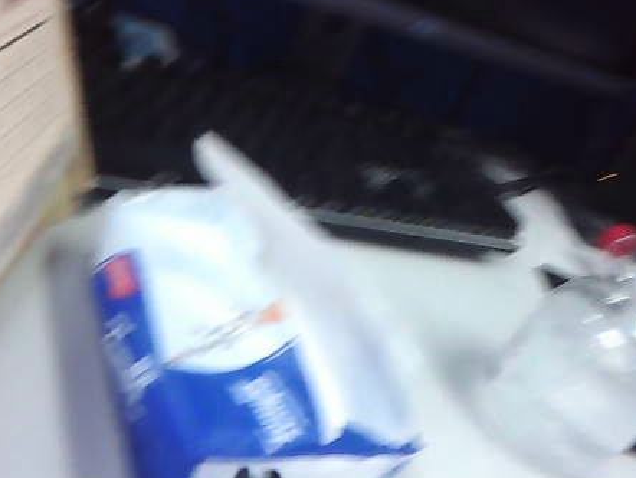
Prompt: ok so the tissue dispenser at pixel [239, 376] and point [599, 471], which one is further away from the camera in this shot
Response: Point [599, 471]

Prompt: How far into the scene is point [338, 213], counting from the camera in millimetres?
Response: Approx. 453 millimeters

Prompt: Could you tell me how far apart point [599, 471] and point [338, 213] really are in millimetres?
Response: Approx. 225 millimeters

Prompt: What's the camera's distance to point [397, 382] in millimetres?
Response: Approx. 260 millimeters

